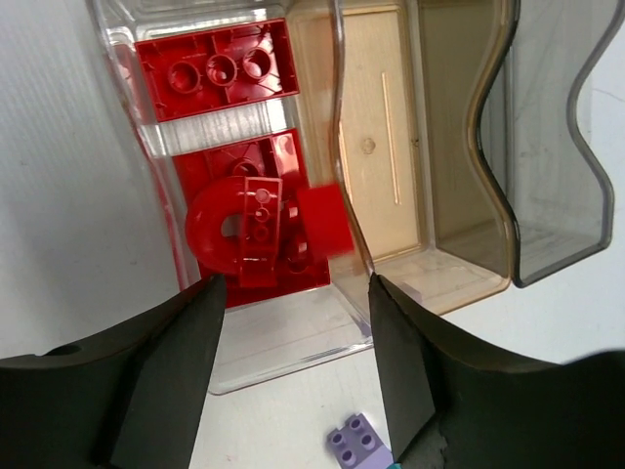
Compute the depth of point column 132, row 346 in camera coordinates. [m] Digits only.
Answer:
0.08
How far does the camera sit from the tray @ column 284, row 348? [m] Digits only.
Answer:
0.18
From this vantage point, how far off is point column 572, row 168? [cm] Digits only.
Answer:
23
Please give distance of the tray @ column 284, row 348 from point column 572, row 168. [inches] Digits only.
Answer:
8
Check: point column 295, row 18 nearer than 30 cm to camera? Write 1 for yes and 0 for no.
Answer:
1
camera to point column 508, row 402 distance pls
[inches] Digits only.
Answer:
2
